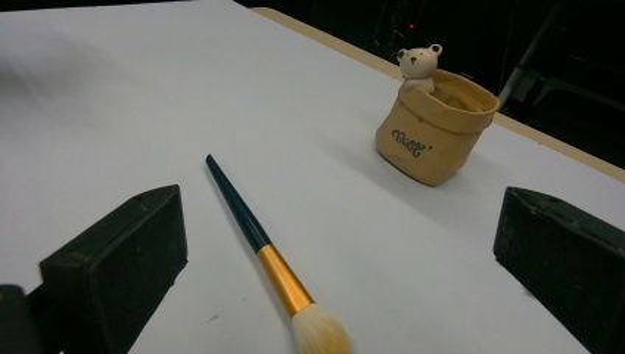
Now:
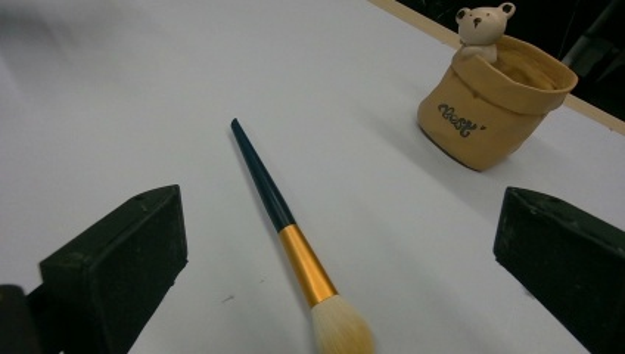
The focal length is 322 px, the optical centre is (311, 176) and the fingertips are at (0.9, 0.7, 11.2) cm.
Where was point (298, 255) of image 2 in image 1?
[276, 272]
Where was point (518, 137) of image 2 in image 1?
[461, 154]
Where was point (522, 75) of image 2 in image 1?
[458, 102]
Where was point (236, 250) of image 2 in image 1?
[217, 272]
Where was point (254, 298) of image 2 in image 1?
[237, 315]
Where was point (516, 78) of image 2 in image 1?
[452, 104]
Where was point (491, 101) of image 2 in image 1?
[434, 124]
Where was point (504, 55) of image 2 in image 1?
[442, 86]
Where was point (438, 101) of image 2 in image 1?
[391, 127]
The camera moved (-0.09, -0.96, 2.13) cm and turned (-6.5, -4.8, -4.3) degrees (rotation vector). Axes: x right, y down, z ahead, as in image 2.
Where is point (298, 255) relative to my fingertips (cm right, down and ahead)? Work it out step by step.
In image 1: (276, 272)
Lens distortion: small
Without the rotation = (276, 272) rotated by (6.5, 4.8, 4.3) degrees = (298, 231)
Shift in y = 231 − 255 = -24 px
Pixels from centre = 231 − 176 = 55 px
Depth = (focal length × move down − pixels from centre × move ahead) / shift = (322 × (-0.96) − 55 × 2.13) / (-24) = (-309.12 − 117.15) / (-24) = -426.27 / (-24) = 17.8 cm
Right of the camera = (x − centre x) × depth / focal length = (298 − 311) × 17.8 / 322 = -0.7 cm
Down from the camera = (y − centre y) × depth / focal length = (255 − 176) × 17.8 / 322 = 4.4 cm
Offset = (right, down, depth) − fingertips = (-0.7, 4.4, 17.8) − (0.9, 0.7, 11.2) = (-1.6, 3.7, 6.6) cm
Would the fingertips close on that exact spot? no
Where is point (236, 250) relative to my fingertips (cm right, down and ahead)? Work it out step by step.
In image 1: (217, 272)
Lens distortion: small
Without the rotation = (217, 272) rotated by (6.5, 4.8, 4.3) degrees = (242, 226)
Shift in y = 226 − 250 = -24 px
Pixels from centre = 226 − 176 = 50 px
Depth = (focal length × move down − pixels from centre × move ahead) / shift = (322 × (-0.96) − 50 × 2.13) / (-24) = (-309.12 − 106.5) / (-24) = -415.62 / (-24) = 17.3 cm
Right of the camera = (x − centre x) × depth / focal length = (236 − 311) × 17.3 / 322 = -4.0 cm
Down from the camera = (y − centre y) × depth / focal length = (250 − 176) × 17.3 / 322 = 4.0 cm
Offset = (right, down, depth) − fingertips = (-4.0, 4.0, 17.3) − (0.9, 0.7, 11.2) = (-4.9, 3.3, 6.1) cm
Would the fingertips close on that exact spot? no
